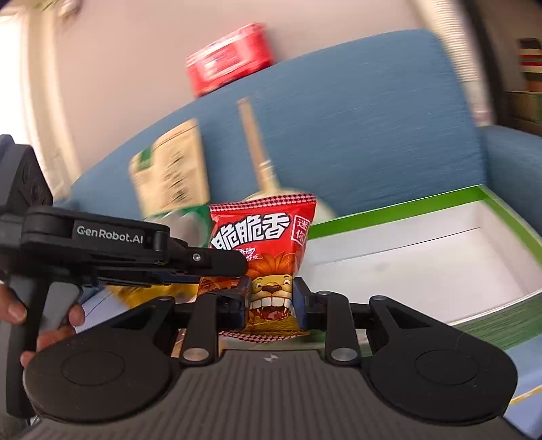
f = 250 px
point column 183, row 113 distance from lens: 44 cm
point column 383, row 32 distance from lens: 33 cm
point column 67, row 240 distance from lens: 8 cm
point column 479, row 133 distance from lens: 25 cm
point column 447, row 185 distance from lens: 29 cm
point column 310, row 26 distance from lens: 36 cm
